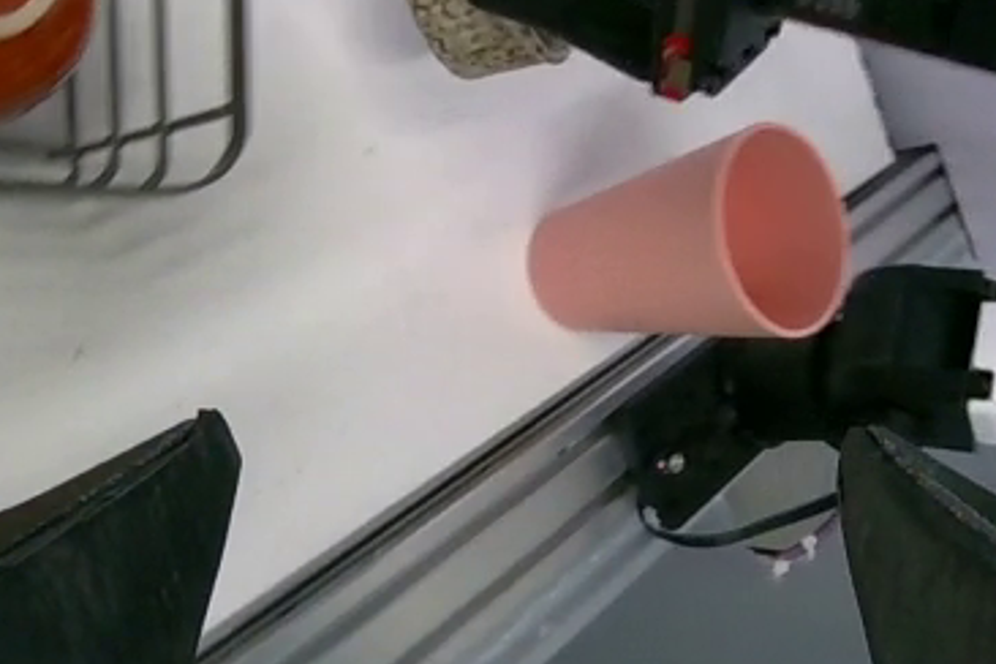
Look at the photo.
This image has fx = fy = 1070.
Input: Want the cup closer to the image centre? Push it from which side, right or left?
Output: Right
Input: In a left-right mirrored copy of this photo, which side shows the cup, left or right?
Output: Left
